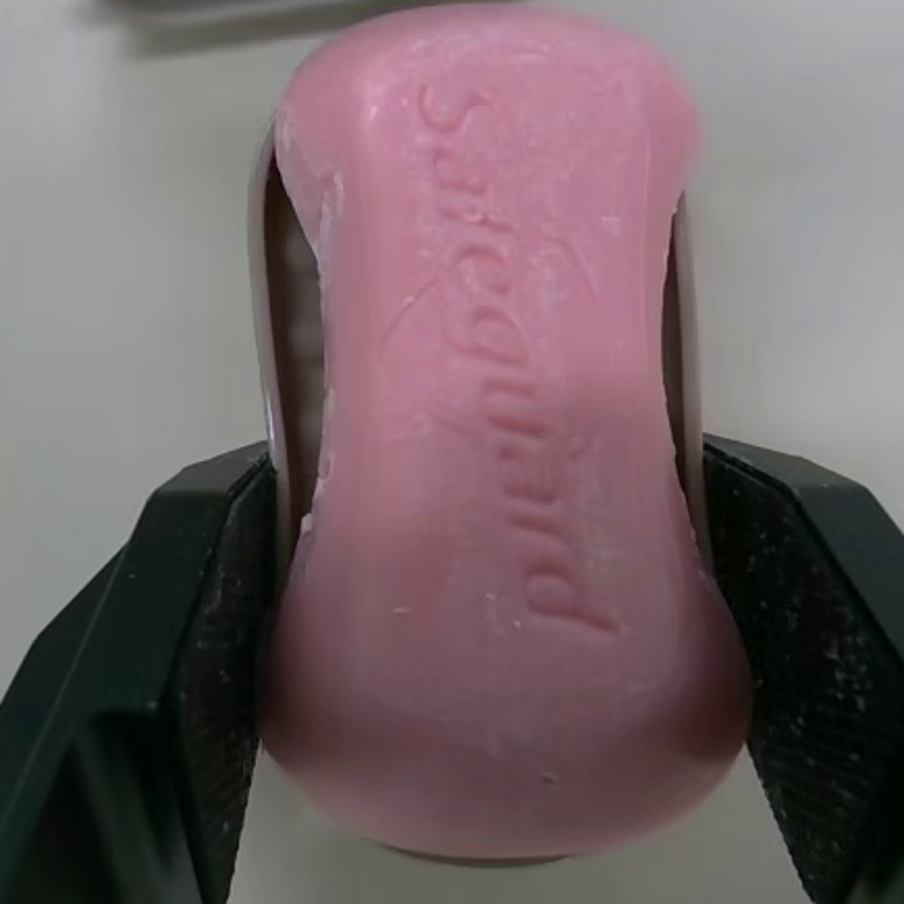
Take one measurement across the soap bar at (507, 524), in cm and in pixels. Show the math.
Physical size ≈ 8.5 cm
Opposite edges: (507, 7), (507, 857)
Size in pixels = 857 - 7 = 850 px
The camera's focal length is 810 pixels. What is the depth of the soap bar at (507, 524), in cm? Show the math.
Distance = focal length × physical size / size in pixels = 810 × 8.5 / 850 = 8.1 cm
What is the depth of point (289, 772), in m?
0.077
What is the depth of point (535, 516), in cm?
7.3
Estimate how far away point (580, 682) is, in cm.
7.0
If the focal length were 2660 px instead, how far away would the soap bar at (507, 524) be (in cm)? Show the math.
Distance = focal length × physical size / size in pixels = 2660 × 8.5 / 850 = 26.6 cm
